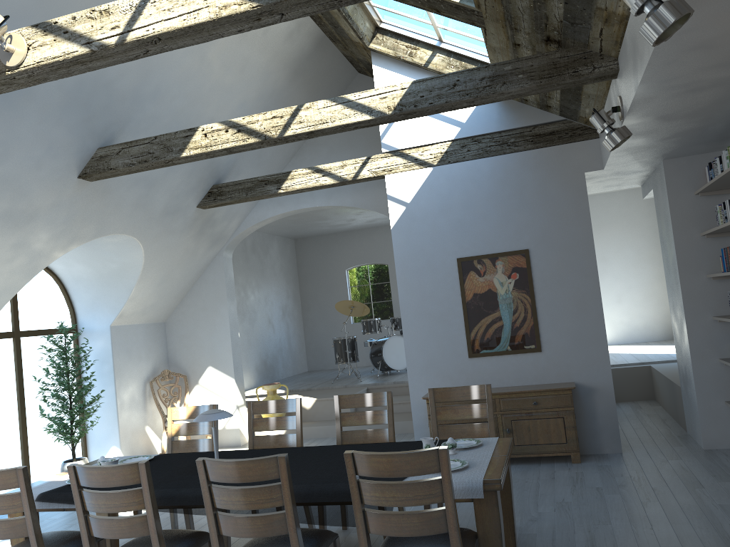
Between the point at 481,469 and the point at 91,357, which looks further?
the point at 91,357

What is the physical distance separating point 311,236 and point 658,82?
34.6ft

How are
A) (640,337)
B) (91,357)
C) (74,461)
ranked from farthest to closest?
(640,337), (91,357), (74,461)

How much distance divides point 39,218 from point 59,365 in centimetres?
222

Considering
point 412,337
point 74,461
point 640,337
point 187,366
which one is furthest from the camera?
point 640,337

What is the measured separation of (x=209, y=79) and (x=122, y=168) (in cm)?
129

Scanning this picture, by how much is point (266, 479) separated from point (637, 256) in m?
10.9

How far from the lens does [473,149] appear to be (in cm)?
664

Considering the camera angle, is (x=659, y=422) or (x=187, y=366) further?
(x=187, y=366)

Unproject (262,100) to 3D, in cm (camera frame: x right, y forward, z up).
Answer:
(-115, 708, 194)

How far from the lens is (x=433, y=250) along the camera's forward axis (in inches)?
264

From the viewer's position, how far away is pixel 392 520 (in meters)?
2.75

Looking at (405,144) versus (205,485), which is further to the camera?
(405,144)

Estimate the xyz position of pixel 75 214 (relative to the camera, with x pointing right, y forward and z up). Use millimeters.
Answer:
(-2742, 5983, 557)

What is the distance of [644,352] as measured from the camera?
10.2m

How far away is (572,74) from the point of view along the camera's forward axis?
448 centimetres

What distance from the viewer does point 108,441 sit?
789cm

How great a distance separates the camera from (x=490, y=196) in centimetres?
655

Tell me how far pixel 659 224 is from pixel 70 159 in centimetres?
583

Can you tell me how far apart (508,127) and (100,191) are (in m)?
4.10

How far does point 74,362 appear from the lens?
8.00 metres

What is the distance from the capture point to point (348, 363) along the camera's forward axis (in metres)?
11.2

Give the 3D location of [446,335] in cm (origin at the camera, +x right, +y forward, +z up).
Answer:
(86, 664, -65)
